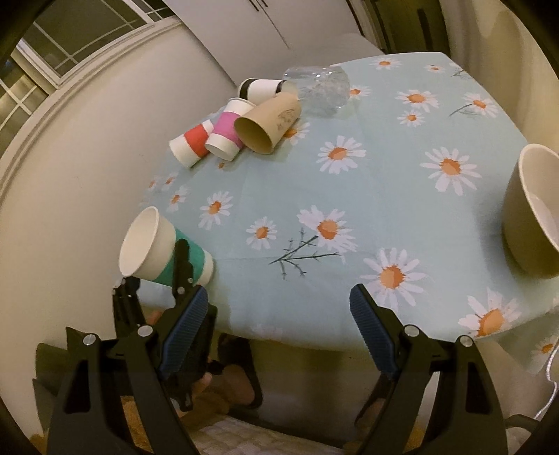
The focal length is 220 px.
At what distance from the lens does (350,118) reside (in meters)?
0.25

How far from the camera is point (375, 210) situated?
18.4 cm

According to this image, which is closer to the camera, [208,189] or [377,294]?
[377,294]

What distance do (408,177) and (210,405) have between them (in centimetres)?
56.4

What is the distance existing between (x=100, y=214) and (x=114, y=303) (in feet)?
2.10

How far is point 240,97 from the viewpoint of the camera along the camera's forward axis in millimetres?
328

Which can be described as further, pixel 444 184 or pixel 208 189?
pixel 208 189

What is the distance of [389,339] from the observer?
0.222 feet

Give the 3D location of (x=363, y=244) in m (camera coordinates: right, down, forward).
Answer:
(0.075, 0.011, 0.177)

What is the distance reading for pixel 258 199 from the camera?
266 mm

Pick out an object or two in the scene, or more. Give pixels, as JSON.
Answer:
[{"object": "clear glass", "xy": [320, 86]}, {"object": "olive bowl", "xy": [531, 214]}]

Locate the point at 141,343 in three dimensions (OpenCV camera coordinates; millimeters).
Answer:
(-51, 42, 61)

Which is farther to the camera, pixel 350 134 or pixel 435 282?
pixel 350 134

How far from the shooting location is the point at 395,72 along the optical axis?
0.26 meters

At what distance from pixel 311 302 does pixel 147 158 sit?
3.136 feet

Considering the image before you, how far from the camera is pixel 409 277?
0.14 meters

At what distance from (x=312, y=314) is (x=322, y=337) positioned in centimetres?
2.3

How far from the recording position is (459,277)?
0.397 ft
